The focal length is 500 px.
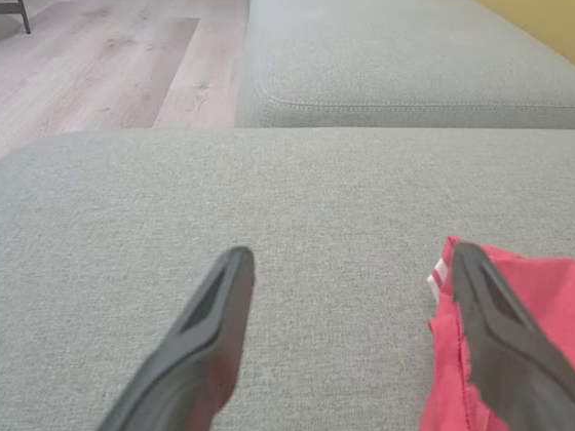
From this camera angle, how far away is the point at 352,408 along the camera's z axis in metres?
0.234

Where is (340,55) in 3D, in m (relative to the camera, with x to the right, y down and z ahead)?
(0.078, -0.235, 0.734)

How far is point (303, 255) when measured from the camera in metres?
0.321

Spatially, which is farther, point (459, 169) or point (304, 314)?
point (459, 169)

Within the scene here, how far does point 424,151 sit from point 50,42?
6.468 ft

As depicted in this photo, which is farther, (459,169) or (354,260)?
(459,169)

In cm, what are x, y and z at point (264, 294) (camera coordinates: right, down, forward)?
(-1.3, 4.5, 29.5)

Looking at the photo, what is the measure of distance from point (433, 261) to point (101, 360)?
19.6cm

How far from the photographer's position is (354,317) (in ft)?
0.907

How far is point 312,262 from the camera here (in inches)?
12.41

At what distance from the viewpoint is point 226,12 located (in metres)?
2.453

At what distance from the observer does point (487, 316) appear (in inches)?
3.16

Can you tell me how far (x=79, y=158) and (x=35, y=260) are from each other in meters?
0.148

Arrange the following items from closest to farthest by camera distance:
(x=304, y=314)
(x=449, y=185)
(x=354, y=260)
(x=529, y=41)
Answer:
(x=304, y=314)
(x=354, y=260)
(x=449, y=185)
(x=529, y=41)

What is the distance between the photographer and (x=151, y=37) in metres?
2.092

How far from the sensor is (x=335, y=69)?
0.701 meters

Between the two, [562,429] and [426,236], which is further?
[426,236]

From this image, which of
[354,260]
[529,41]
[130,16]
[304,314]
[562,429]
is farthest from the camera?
[130,16]

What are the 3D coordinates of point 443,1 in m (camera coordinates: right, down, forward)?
(0.343, -0.475, 1.073)

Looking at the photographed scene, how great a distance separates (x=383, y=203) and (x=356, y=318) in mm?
115

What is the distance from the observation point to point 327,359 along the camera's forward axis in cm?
25.6

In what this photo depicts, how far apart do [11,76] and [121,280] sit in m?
1.663
